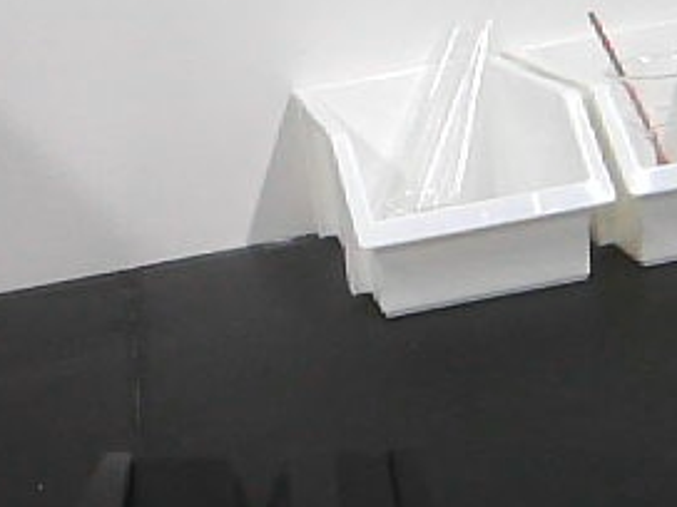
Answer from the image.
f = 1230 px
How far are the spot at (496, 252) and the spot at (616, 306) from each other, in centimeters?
I'd say 7.6cm.
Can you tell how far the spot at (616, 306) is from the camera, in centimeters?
Somewhere near 71.6cm.
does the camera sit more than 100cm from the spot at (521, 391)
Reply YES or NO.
NO
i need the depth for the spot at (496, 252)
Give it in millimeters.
745mm or so.
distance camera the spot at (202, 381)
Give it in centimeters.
70.1cm from the camera.
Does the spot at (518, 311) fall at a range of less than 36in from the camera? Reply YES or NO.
YES
